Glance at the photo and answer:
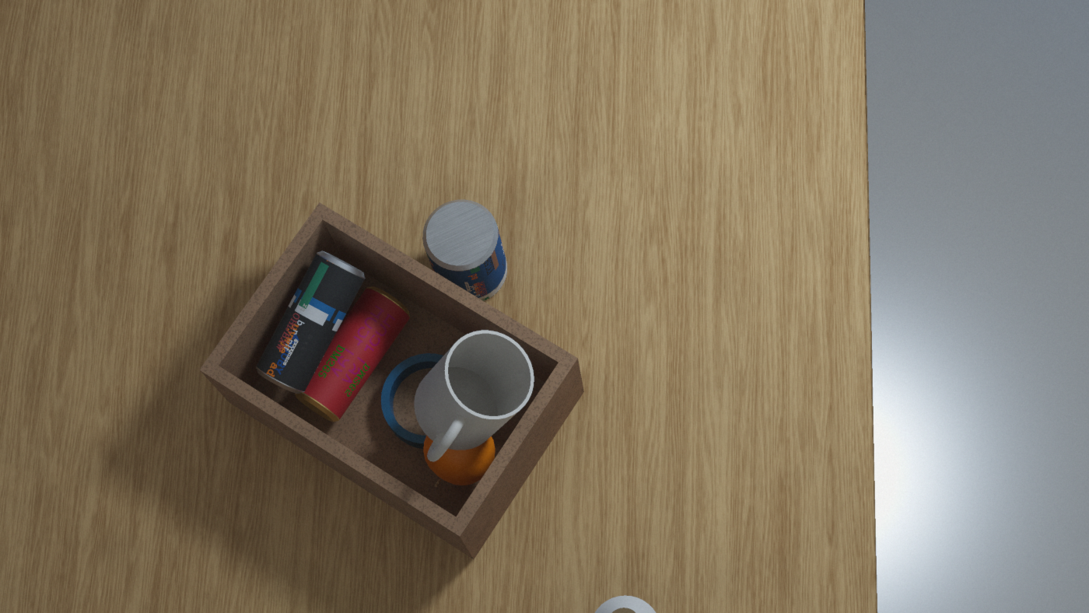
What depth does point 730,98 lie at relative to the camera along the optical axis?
6.253 feet

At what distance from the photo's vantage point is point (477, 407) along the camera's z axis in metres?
1.734

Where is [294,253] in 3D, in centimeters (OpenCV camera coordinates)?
(-24.2, -5.1, 175.7)

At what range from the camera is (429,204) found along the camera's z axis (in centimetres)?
189.3

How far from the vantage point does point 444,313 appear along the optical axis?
5.951 feet

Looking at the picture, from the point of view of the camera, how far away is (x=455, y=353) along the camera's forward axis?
5.549 feet

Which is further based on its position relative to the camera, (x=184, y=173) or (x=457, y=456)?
(x=184, y=173)

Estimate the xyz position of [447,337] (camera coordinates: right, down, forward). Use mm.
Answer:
(-98, 31, 1843)

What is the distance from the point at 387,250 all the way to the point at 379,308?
0.077 metres

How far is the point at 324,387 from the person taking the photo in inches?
70.10

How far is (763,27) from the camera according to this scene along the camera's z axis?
1.928m

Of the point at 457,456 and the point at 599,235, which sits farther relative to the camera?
the point at 599,235

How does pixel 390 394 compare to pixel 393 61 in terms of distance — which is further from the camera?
pixel 393 61

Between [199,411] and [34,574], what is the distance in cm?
22.6

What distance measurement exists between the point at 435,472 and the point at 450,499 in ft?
0.195

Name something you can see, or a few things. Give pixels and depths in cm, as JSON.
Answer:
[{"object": "mug", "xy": [479, 384], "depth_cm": 174.2}]

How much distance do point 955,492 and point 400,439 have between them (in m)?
0.898

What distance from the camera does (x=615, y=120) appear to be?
1907mm
